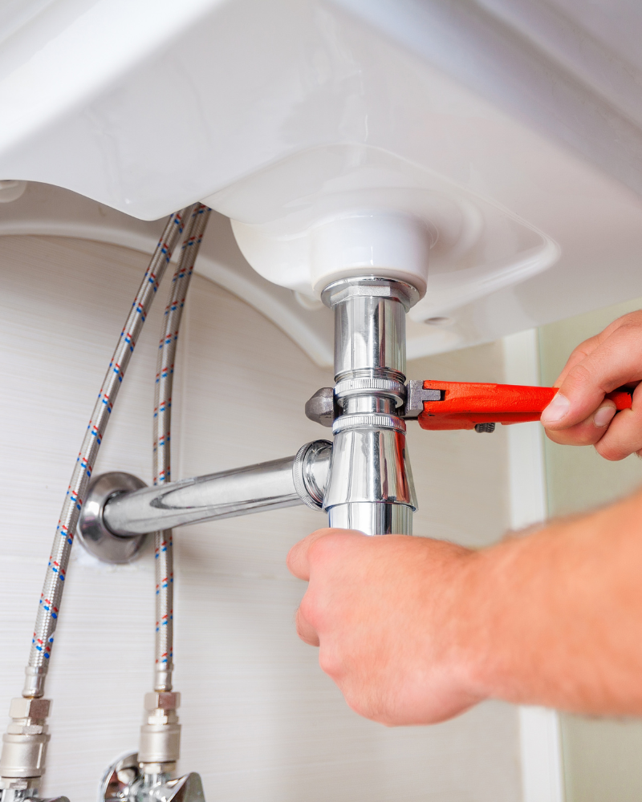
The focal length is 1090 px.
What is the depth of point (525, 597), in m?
0.42
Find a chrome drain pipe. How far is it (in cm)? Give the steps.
Location: (369, 407)
Opposite edges: (369, 277), (371, 534)
Span in the image = √((371 - 369)² + (534 - 277)²) = 257 px
True span ≈ 14.3 cm
Distance = focal length × true span / span in the image = 1090 × 14.3 / 257 = 60.6 cm
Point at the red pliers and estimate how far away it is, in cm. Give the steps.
Location: (483, 403)
Opposite edges: (406, 405), (631, 400)
Span in the image = √((631 - 406)² + (405 - 400)²) = 225 px
True span ≈ 12.7 cm
Distance = focal length × true span / span in the image = 1090 × 12.7 / 225 = 61.5 cm
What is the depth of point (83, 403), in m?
0.76
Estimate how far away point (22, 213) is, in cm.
73.0
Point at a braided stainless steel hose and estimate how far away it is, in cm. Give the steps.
Location: (87, 459)
Opposite edges: (22, 692), (175, 215)
Span in the image = √((175 - 22)² + (692 - 215)²) = 501 px
True span ≈ 31.7 cm
Distance = focal length × true span / span in the image = 1090 × 31.7 / 501 = 69.0 cm
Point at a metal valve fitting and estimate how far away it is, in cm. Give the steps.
Location: (160, 733)
Opposite edges: (156, 774), (164, 692)
Span in the image = √((164 - 156)² + (774 - 692)²) = 82 px
True span ≈ 5.1 cm
Distance = focal length × true span / span in the image = 1090 × 5.1 / 82 = 67.8 cm
